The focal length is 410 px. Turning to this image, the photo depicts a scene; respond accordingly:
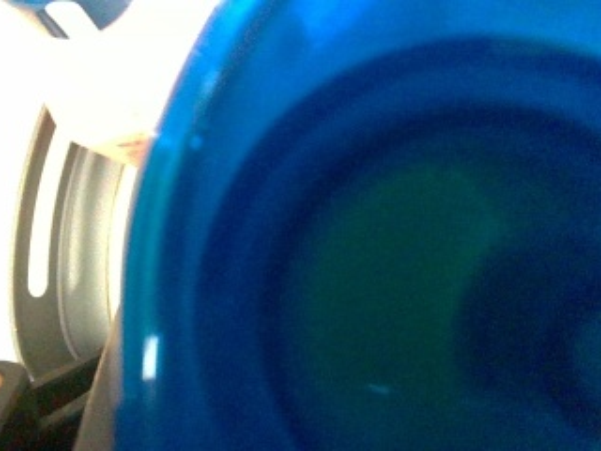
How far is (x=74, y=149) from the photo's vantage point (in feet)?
0.682

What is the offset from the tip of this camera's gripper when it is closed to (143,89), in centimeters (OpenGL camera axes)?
(-5.4, 4.5, -1.3)

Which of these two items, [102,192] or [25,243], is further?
[102,192]

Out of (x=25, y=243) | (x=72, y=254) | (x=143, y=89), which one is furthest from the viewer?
(x=72, y=254)

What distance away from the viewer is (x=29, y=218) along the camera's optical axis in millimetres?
182

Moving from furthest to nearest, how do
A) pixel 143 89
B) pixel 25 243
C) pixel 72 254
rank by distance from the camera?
pixel 72 254
pixel 25 243
pixel 143 89

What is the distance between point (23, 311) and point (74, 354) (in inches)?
1.55

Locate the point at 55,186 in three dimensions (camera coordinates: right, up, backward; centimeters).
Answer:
(-12.7, 2.0, -20.5)

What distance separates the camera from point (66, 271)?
211 mm

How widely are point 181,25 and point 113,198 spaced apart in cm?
11.9

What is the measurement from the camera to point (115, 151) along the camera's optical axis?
157 mm

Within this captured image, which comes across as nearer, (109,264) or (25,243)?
(25,243)

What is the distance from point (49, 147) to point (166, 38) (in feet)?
0.337

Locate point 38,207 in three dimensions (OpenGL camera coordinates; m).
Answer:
(-0.136, 0.009, -0.204)

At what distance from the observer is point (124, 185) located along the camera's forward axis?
0.704ft

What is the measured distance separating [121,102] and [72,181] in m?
0.106

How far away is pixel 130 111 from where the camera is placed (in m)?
0.128

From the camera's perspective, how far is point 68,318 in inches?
8.29

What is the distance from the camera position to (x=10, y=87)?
0.713 feet

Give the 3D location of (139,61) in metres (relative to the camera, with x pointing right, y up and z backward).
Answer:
(-0.048, 0.049, -0.118)

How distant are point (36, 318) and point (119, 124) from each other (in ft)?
0.395

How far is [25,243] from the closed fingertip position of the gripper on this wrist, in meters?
0.150

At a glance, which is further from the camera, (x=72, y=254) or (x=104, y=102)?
(x=72, y=254)

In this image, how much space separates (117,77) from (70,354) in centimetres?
15.7

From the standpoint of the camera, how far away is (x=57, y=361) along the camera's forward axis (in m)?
0.197
